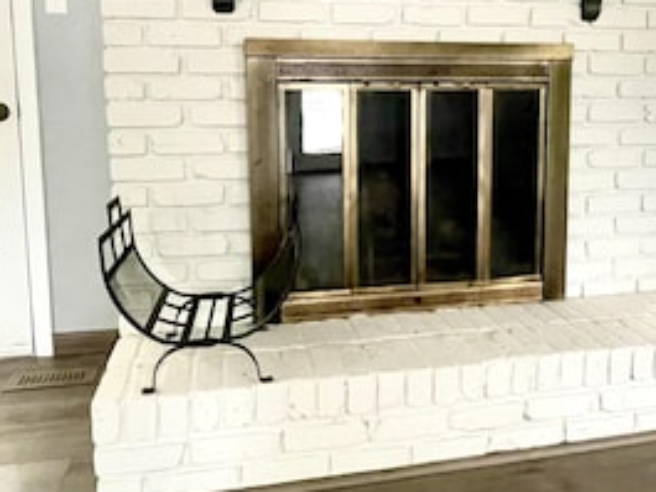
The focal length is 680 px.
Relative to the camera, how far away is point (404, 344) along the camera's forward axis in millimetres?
1899

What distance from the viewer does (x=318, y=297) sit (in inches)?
83.1

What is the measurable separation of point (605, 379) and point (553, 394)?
0.51 ft

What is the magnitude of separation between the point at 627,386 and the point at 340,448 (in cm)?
81

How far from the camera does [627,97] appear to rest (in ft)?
7.04

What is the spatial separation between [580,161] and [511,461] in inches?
38.2

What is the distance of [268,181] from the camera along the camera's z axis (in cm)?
202

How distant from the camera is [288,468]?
5.74ft

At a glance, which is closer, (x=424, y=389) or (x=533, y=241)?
(x=424, y=389)

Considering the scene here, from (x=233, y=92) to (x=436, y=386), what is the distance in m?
1.00

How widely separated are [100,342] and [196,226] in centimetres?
83

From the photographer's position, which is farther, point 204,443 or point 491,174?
point 491,174

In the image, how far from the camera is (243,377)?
5.70 feet

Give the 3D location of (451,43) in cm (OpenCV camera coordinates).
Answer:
(39, -63, 200)

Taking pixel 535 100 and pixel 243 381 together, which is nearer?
pixel 243 381

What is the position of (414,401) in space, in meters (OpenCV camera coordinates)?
(0.23, 0.39, 1.77)

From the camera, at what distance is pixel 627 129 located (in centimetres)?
216

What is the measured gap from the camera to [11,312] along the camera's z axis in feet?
8.39

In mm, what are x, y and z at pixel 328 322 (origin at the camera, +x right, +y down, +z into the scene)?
(12, 218, 2076)

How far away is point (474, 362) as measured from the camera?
1.79m

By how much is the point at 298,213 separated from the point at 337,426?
65 centimetres
